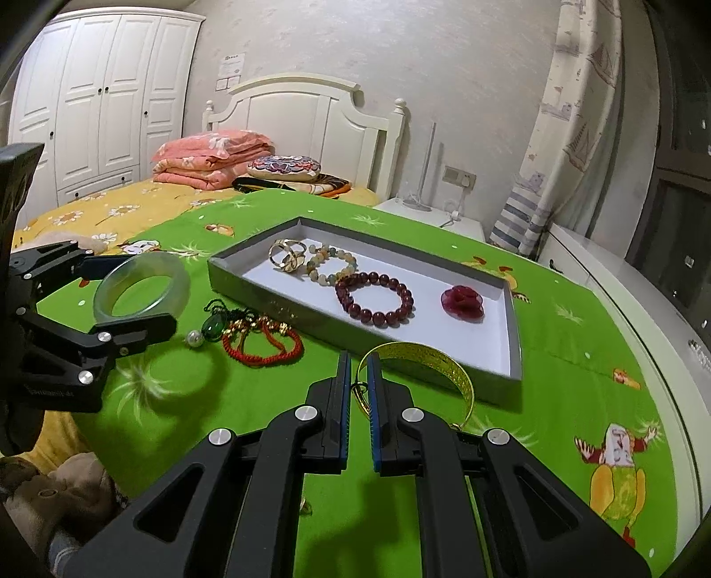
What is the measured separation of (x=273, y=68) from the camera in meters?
1.310

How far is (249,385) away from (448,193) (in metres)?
1.443

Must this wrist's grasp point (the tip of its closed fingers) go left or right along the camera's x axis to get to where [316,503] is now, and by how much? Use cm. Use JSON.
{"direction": "left", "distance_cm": 2.3}

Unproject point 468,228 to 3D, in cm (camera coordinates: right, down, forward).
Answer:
(51.7, -30.2, 118.2)

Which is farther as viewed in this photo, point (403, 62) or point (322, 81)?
point (322, 81)

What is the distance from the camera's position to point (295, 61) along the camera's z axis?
1.247 meters

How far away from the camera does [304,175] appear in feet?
3.843

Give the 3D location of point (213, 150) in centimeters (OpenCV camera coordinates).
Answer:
(-76.9, -76.0, 117.1)

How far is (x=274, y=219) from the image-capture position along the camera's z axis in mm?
438

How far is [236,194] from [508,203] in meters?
1.262

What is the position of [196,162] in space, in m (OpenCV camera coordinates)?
(-0.872, -0.712, 1.173)

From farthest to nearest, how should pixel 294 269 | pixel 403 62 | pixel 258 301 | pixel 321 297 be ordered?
pixel 403 62
pixel 294 269
pixel 321 297
pixel 258 301

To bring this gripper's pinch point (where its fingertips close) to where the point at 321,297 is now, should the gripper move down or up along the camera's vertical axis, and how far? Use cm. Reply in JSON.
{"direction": "up", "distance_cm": 3.3}

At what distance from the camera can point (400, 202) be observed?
136.4 centimetres

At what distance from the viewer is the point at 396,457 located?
0.198 feet

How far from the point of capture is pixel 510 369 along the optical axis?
0.194 metres

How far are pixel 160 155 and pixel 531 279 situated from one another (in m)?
1.982

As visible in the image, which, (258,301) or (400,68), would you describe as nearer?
(258,301)

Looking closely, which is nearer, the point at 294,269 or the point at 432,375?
the point at 432,375

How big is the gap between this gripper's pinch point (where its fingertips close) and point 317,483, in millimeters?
72

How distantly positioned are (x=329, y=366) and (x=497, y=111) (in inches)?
58.23

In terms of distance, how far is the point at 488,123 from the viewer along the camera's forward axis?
1.087 m

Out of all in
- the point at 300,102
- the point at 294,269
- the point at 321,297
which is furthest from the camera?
the point at 300,102

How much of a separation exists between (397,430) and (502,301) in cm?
27.4

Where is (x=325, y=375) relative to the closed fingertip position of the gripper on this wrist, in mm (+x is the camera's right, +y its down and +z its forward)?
(-25, 22, 63)

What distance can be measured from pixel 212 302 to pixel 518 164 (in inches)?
58.32

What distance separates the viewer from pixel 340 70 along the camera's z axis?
3.962 feet
